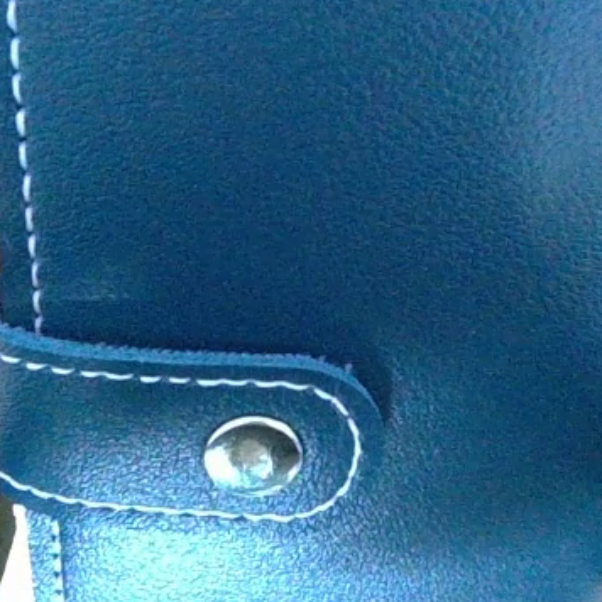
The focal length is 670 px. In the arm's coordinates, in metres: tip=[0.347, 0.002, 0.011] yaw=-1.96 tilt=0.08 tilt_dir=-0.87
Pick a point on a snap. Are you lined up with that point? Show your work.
Snap: pixel (252, 454)
Spot straight below the gripper: (315, 475)
Gap right in the picture ≈ -0.007 m
Gap up in the picture ≈ 0.022 m
Picture right, in the arm's axes = (cos(yaw), sin(yaw)) = (cos(-1.96), sin(-1.96)) = (-0.379, -0.925)
Picture up, in the arm's axes = (-sin(yaw), cos(yaw)) = (0.925, -0.379)
Move = gap right * picture right + gap up * picture up = -0.007 * (-0.379, -0.925) + 0.022 * (0.925, -0.379) = (0.023, -0.002) m
Target = tip + move = (0.347, 0.002) + (0.023, -0.002) = (0.370, 0.000) m
Distance to move = sqrt(0.023^2 + (-0.002)^2) = 0.023 m
Lined up (within 0.02 m)? 0.023 >= 0.02, so no
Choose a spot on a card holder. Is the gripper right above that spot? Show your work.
Card holder: pixel (350, 229)
Spot straight below the gripper: (315, 475)
Gap right in the picture ≈ 0.002 m
Gap up in the picture ≈ 0.044 m
Picture right, in the arm's axes = (cos(yaw), sin(yaw)) = (cos(-1.96), sin(-1.96)) = (-0.379, -0.925)
Picture up, in the arm's axes = (-sin(yaw), cos(yaw)) = (0.925, -0.379)
Move = gap right * picture right + gap up * picture up = 0.002 * (-0.379, -0.925) + 0.044 * (0.925, -0.379) = (0.040, -0.019) m
Target = tip + move = (0.347, 0.002) + (0.040, -0.019) = (0.387, -0.017) m
Distance to move = sqrt(0.040^2 + (-0.019)^2) = 0.044 m
Lined up (within 0.02 m)? 0.044 >= 0.02, so no
